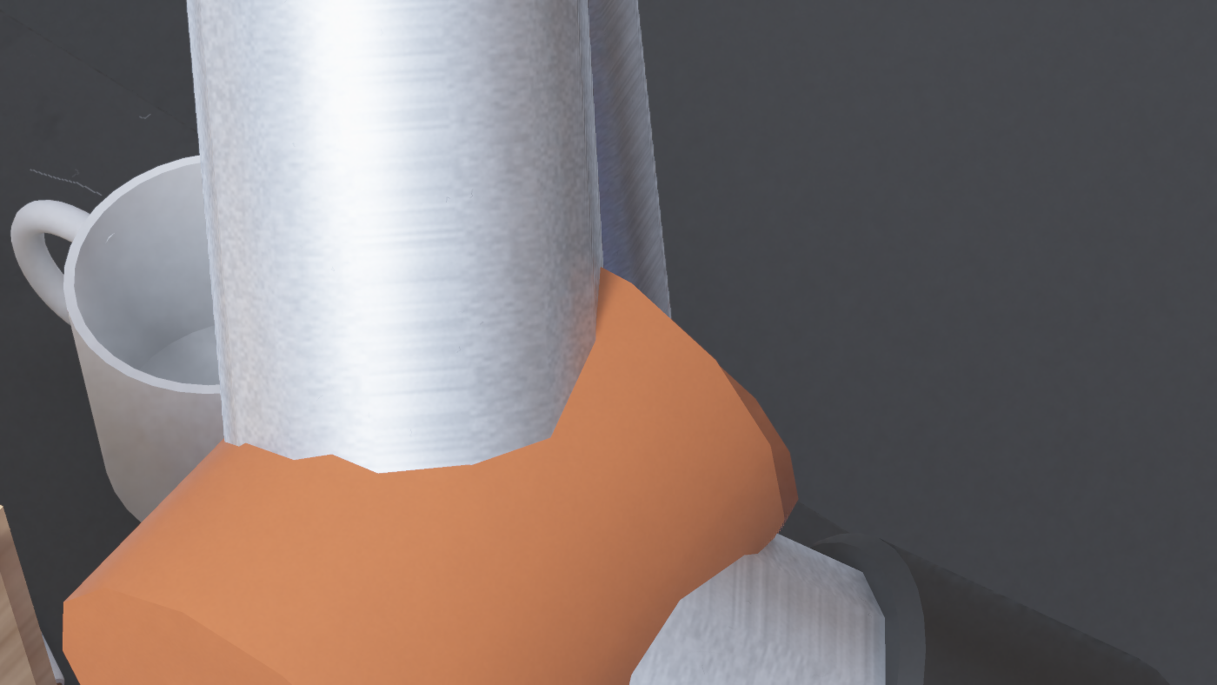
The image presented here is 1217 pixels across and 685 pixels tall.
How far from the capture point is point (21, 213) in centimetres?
75.9

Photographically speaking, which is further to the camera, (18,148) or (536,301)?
(18,148)

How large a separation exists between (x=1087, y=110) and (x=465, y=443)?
4.748 ft

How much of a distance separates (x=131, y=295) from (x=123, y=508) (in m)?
0.07

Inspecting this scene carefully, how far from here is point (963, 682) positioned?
0.42 m

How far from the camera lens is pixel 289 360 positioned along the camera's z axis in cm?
37.9

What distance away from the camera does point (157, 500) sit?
74.8 centimetres

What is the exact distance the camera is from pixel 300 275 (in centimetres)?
37.6

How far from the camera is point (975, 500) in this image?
1563 millimetres

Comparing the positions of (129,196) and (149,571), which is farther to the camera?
(129,196)

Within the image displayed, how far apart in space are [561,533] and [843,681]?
2.42 inches

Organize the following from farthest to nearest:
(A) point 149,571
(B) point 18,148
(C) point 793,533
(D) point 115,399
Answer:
(B) point 18,148, (C) point 793,533, (D) point 115,399, (A) point 149,571

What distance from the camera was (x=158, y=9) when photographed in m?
1.82

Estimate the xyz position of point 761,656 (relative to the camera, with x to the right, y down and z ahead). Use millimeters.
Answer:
(25, 50, 405)

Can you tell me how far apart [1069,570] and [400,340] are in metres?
1.21

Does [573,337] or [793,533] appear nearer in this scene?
[573,337]

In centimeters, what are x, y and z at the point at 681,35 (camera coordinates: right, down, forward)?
(5.2, -22.0, 180.9)

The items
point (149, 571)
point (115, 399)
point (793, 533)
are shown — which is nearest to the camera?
point (149, 571)

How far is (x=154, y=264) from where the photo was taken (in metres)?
0.77

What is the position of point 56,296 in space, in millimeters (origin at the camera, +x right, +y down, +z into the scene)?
(-171, -14, 784)

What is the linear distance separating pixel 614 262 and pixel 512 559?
0.582ft

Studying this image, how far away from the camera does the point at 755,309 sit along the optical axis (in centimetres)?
165.4

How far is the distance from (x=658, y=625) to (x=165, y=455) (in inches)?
14.02
